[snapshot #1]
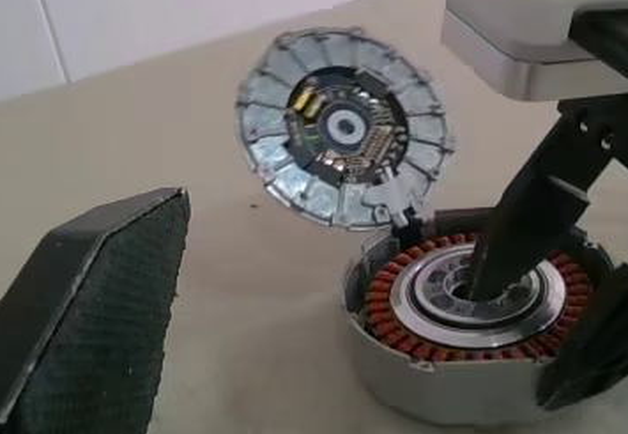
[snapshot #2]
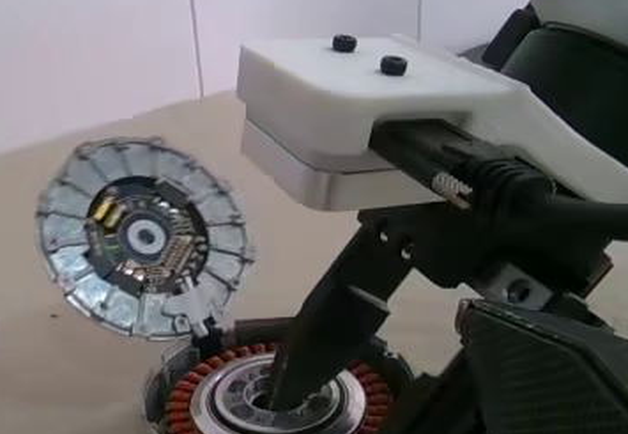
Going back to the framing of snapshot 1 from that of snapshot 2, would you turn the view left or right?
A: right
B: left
B
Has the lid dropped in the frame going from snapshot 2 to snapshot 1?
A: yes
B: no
B
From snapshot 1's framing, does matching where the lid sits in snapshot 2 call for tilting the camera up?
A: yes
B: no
A
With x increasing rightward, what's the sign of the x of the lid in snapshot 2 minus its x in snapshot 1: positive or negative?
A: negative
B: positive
A
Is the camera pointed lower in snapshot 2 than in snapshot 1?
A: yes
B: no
B
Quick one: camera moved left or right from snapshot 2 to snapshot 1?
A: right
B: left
B
